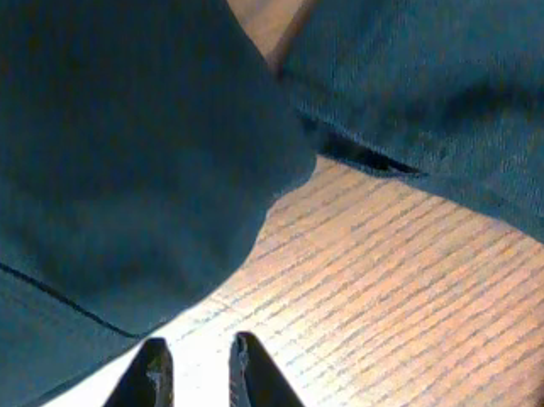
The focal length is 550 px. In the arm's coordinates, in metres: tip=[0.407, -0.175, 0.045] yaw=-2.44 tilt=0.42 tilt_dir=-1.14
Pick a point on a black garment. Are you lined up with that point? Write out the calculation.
Black garment: pixel (512, 72)
Where the gripper would land: (174, 302)
Error right in the image ≈ 0.090 m
Error up in the image ≈ 0.061 m
Image right, in the arm's axes = (cos(yaw), sin(yaw)) = (cos(-2.44), sin(-2.44)) = (-0.764, -0.645)
Image up, in the arm's axes = (-sin(yaw), cos(yaw)) = (0.645, -0.764)
Move = error right × image right + error up × image up = 0.090 × (-0.764, -0.645) + 0.061 × (0.645, -0.764) = (-0.029, -0.105) m
Target = tip + move = (0.407, -0.175) + (-0.029, -0.105) = (0.378, -0.280) m
Length of the move = √((-0.029)² + (-0.105)²) = 0.109 m
Lined up (within 0.02 m)? 0.109 ≥ 0.02, so no
